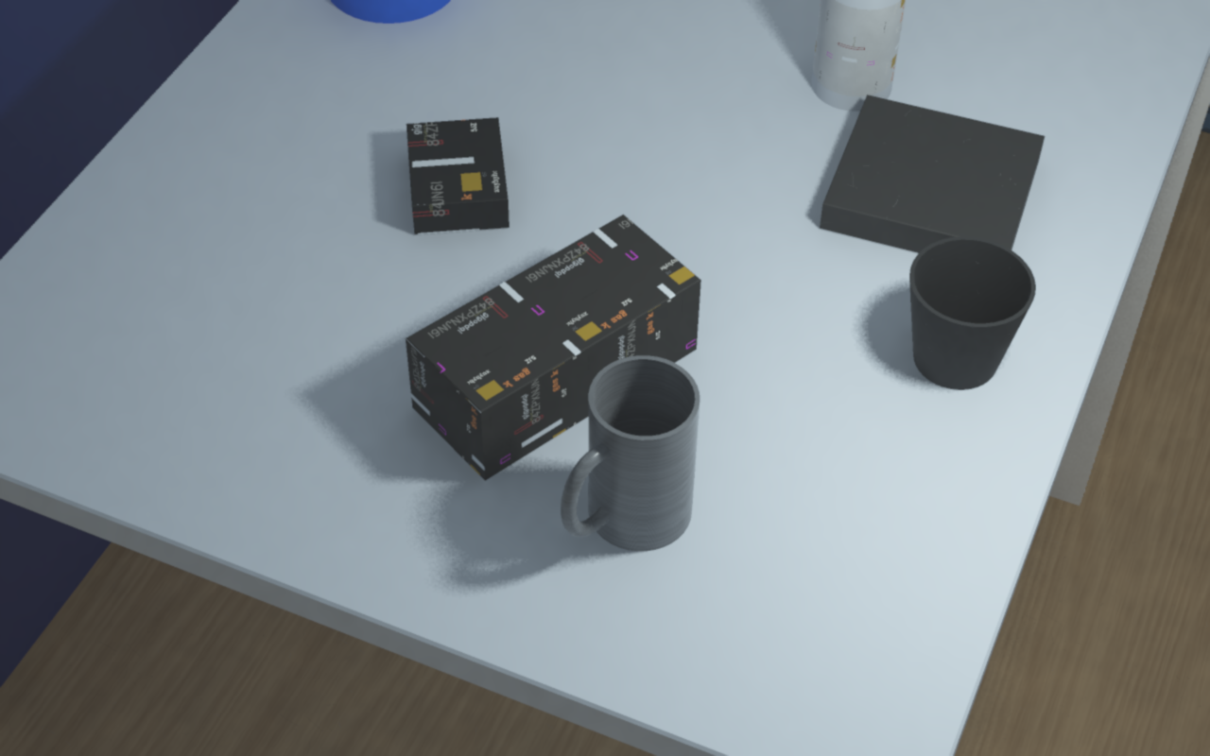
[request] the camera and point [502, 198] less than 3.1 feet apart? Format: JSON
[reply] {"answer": false}
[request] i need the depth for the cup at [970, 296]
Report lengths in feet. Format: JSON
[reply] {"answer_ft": 4.3}
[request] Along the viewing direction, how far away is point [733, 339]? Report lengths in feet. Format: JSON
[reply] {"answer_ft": 4.4}
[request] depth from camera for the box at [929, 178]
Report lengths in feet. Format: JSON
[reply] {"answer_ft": 4.6}
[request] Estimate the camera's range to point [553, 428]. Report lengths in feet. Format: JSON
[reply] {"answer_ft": 4.2}
